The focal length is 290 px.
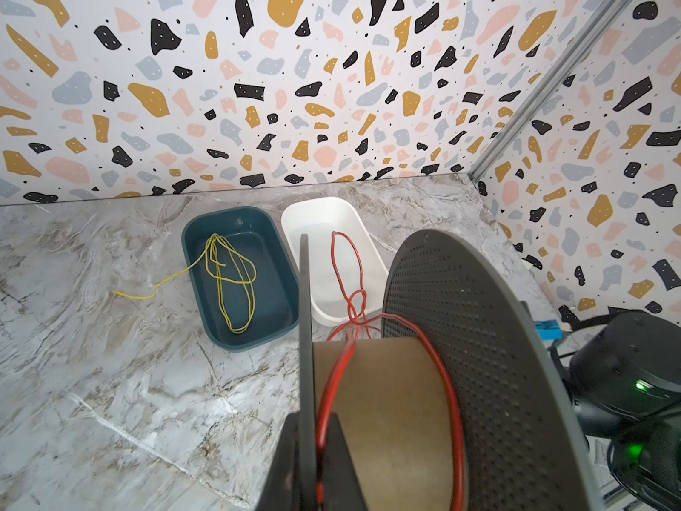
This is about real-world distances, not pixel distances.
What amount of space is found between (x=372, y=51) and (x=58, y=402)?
71.3 centimetres

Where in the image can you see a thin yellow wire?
(230, 274)

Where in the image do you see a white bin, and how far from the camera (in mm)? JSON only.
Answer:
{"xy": [297, 212], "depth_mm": 585}

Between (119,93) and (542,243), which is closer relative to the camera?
(119,93)

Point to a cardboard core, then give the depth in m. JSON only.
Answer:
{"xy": [376, 398], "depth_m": 0.121}

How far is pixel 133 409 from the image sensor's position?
384mm

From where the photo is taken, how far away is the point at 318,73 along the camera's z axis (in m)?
0.52

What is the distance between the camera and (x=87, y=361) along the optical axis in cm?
39.6

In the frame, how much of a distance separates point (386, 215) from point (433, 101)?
24.9cm

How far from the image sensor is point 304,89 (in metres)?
0.54

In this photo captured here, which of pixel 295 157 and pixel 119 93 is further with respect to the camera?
pixel 295 157

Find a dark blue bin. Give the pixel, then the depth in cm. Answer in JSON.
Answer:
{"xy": [196, 248], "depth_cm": 49.8}

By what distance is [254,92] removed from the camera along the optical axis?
1.652 feet

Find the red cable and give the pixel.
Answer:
[459,447]

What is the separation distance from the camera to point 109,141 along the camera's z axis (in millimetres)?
470

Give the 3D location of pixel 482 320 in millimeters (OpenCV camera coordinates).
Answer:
(52, 23, 110)

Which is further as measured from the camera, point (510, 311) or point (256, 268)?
point (256, 268)

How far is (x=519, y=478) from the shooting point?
0.09 m

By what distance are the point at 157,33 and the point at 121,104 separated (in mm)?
123

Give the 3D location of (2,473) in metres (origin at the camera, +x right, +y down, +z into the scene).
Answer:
(-0.428, 0.256, 0.312)

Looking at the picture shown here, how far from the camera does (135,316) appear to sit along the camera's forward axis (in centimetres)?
44.5

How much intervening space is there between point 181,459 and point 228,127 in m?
0.52
